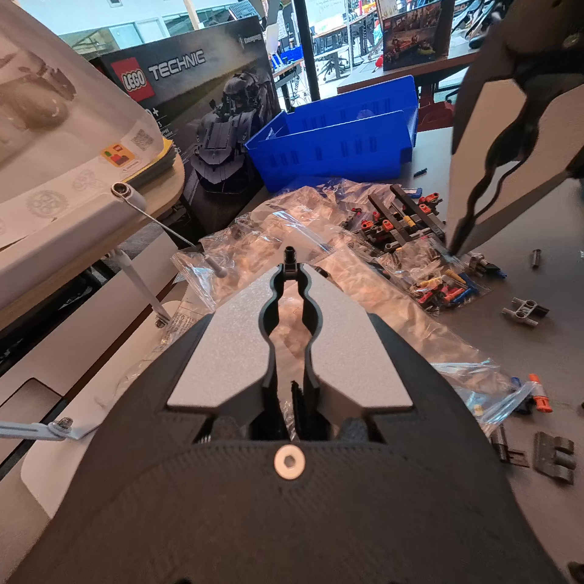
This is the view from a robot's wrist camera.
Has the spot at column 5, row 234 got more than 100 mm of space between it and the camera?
Yes
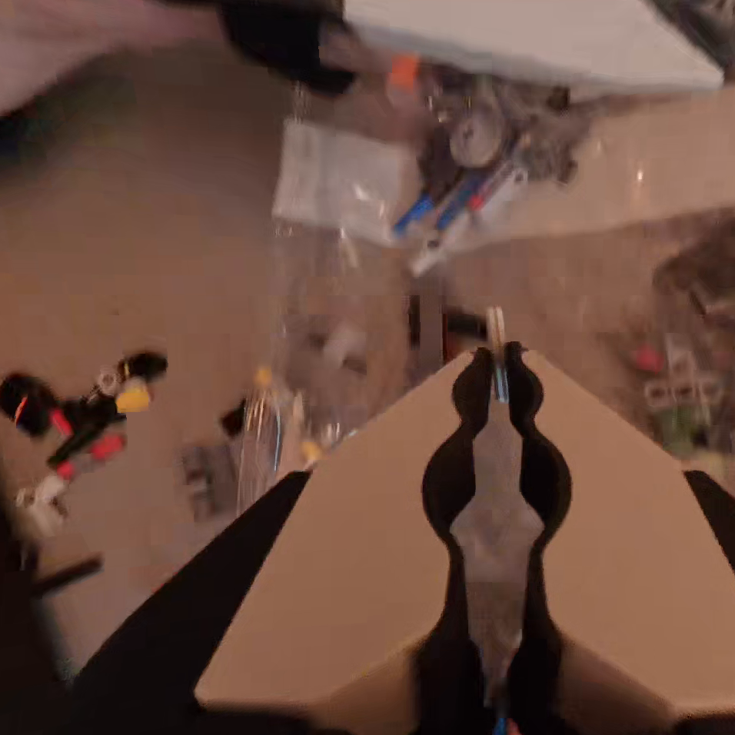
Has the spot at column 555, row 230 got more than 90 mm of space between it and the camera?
Yes
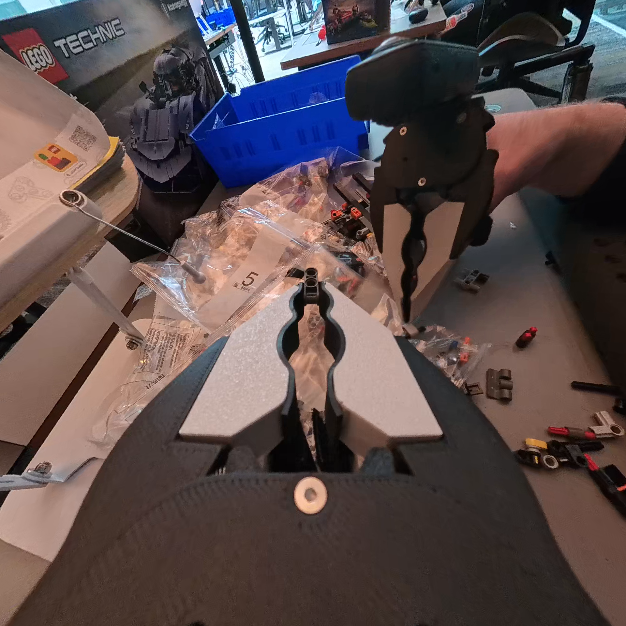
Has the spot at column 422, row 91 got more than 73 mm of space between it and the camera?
Yes
